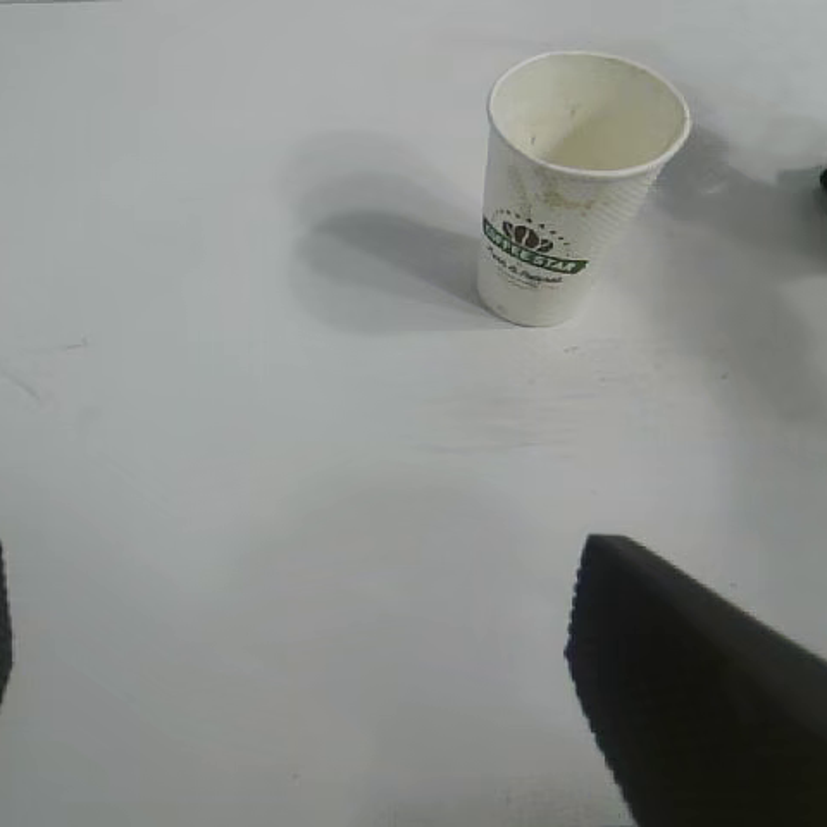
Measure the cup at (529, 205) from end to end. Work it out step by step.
Actual size ~ 12.5 cm
Edges: (478, 285), (624, 60)
Size in pixels = sqrt((624 - 478)**2 + (285 - 60)**2) = 268 px
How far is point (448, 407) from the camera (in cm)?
43.6
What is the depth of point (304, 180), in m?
0.538
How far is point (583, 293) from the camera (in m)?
0.452
